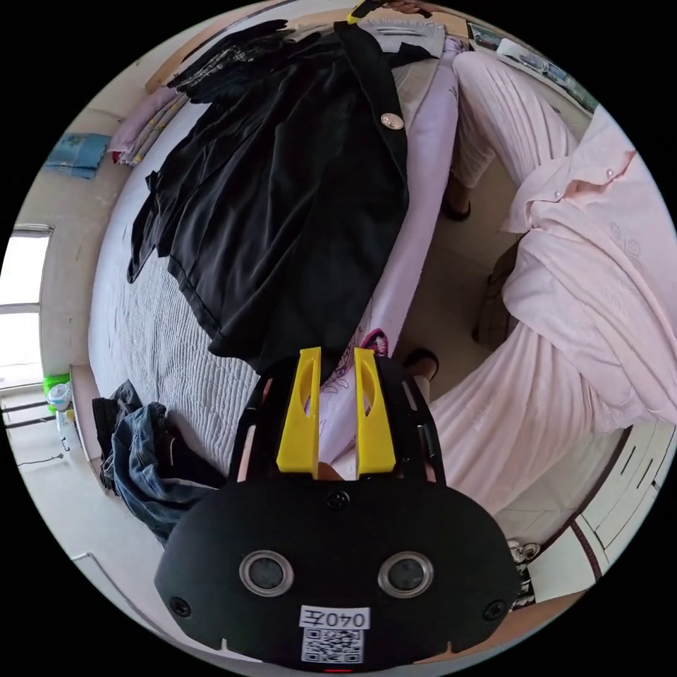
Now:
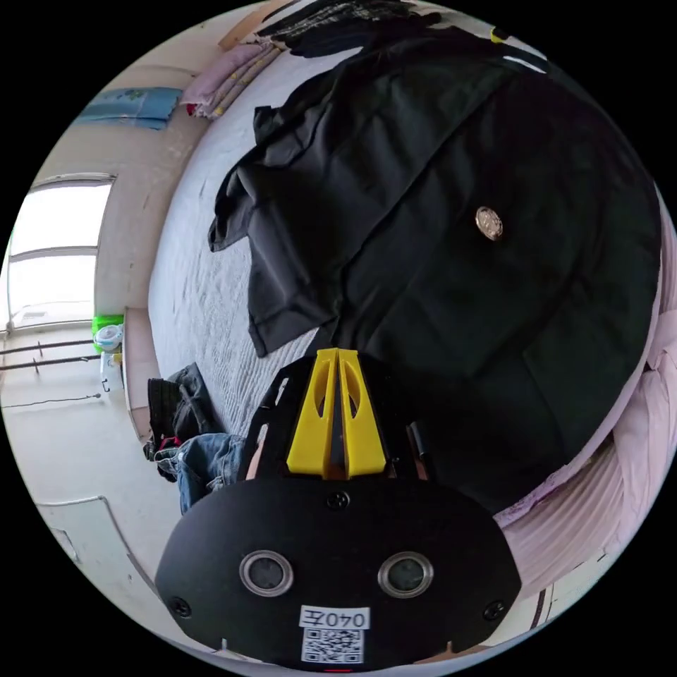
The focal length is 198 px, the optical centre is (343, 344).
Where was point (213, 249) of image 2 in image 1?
[132, 280]
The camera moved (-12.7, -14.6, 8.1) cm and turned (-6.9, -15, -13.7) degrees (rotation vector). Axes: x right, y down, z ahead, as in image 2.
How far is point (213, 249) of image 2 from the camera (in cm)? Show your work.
Same point in image 1: (132, 280)
Lens distortion: too large to triangulate
Depth by eye ~ 35.8 cm
